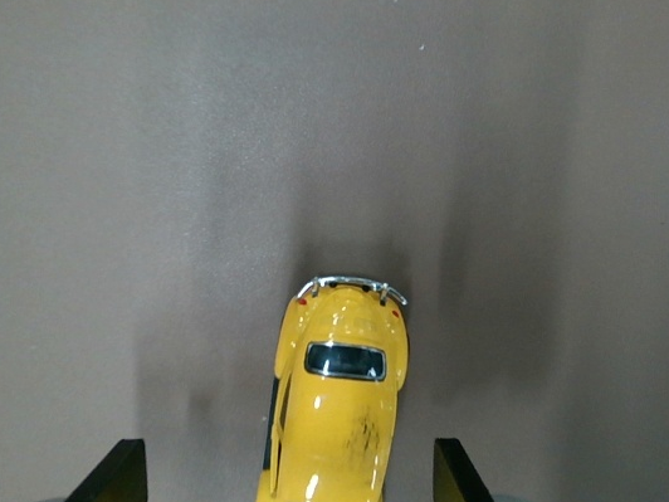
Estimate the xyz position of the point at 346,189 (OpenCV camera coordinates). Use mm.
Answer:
(4, -22, 178)

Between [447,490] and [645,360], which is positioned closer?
[447,490]

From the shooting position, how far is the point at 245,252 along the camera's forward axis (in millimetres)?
178

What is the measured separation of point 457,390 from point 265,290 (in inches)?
3.24

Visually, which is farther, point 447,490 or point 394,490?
point 394,490

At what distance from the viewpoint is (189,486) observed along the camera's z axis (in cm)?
18.5

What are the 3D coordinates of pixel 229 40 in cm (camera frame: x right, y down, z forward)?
(-3.7, -7.4, 17.2)

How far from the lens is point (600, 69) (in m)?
0.178

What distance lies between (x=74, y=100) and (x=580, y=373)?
213 millimetres

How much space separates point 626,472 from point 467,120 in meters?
0.151

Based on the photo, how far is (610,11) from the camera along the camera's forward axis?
0.580 ft

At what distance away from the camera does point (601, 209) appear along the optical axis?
183mm

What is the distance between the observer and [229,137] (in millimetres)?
175

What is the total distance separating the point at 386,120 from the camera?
0.579 ft

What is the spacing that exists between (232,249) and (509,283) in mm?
104

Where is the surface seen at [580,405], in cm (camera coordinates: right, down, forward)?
(9.5, 6.0, 18.9)

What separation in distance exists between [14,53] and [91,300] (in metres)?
0.091

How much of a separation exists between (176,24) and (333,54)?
0.184 feet

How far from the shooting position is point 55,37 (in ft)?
0.555

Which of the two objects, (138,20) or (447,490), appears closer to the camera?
(447,490)

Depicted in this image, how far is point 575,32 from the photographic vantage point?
177 millimetres
